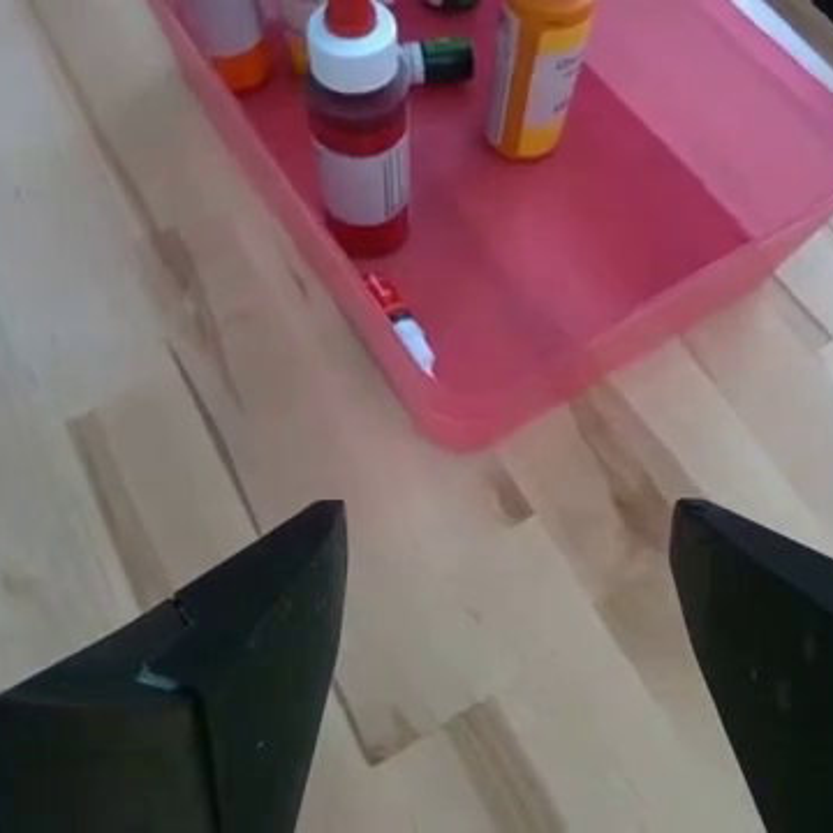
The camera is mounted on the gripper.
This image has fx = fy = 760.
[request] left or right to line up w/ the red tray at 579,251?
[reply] Easy: right.
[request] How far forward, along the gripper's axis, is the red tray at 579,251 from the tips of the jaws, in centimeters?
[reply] Looks like 22.0 centimeters.
